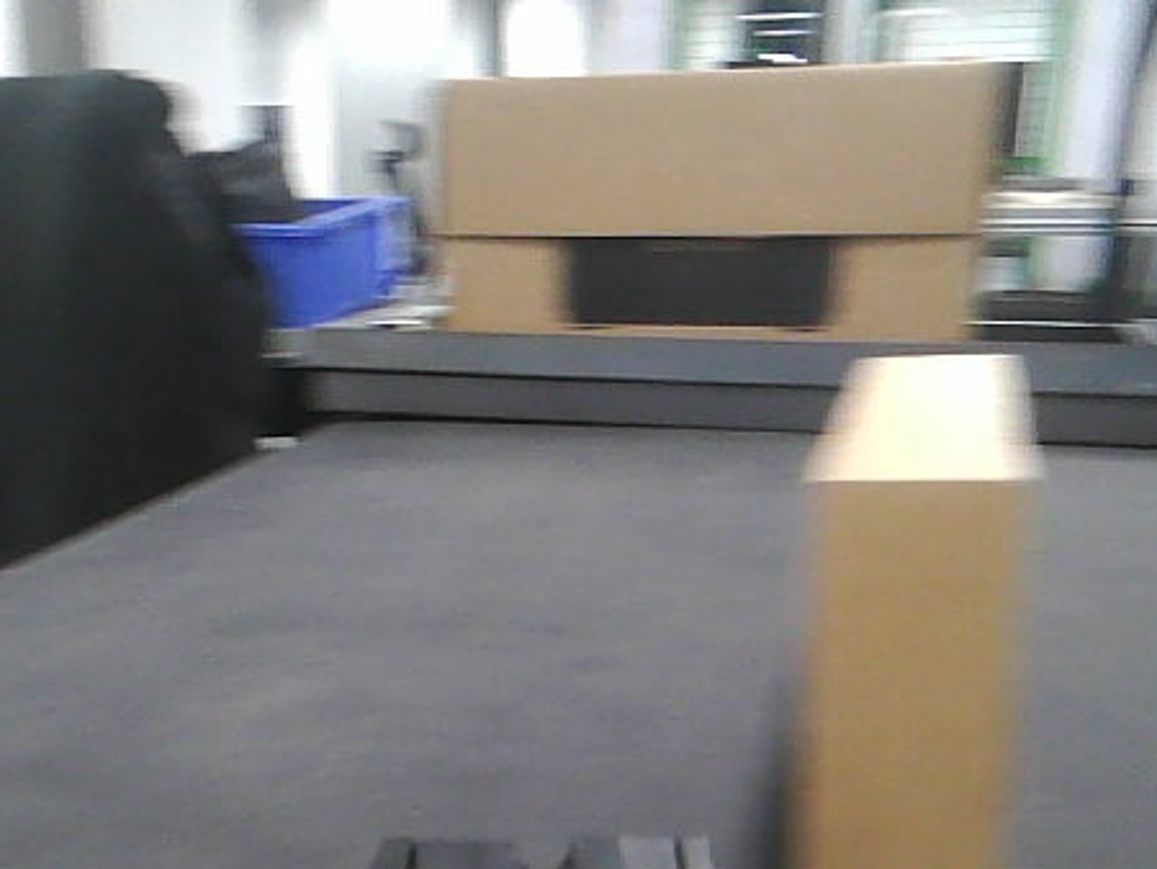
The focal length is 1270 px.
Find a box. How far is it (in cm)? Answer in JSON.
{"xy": [803, 204], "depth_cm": 106.8}
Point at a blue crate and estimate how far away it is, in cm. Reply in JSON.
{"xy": [330, 263], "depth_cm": 189.2}
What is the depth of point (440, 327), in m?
1.174
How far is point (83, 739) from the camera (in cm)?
54.6
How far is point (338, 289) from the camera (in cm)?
193.7
